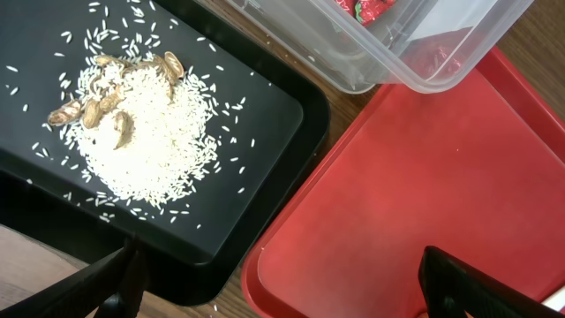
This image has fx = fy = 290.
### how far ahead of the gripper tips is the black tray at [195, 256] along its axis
11.2 cm

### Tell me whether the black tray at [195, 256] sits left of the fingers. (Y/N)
Y

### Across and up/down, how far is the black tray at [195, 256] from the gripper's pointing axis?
7.4 cm to the left, then 11.0 cm down

